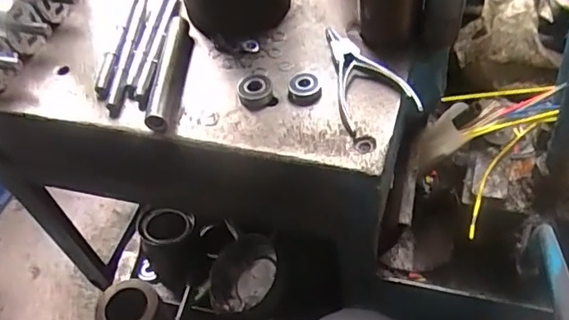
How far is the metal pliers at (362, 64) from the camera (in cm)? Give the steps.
Edges: (326, 29), (422, 112)
Actual size across the view: about 12.1 cm
Size in pixels = sqrt((422 - 326)^2 + (112 - 29)^2) = 127 px
Focal length: about 540 px
Depth = focal length * actual size / size in pixels = 540 * 12.1 / 127 = 51.4 cm
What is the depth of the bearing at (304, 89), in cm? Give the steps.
Edges: (288, 89), (321, 89)
Actual size across the view: about 3.2 cm
Size in pixels = 321 - 288 = 33 px
Depth = focal length * actual size / size in pixels = 540 * 3.2 / 33 = 52.4 cm
